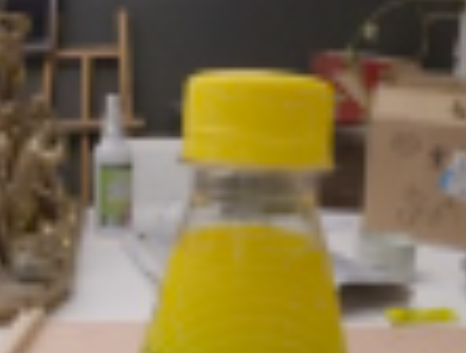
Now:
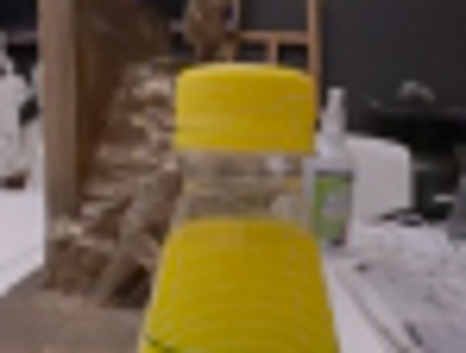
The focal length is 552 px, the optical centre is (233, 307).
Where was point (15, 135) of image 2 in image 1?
out of view
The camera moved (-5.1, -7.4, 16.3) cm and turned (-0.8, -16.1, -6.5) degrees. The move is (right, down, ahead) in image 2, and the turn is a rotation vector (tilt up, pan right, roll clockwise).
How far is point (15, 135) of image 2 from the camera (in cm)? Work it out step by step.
Match in image 1: out of view, so can't triangulate
Depth by eye: about 230.7 cm
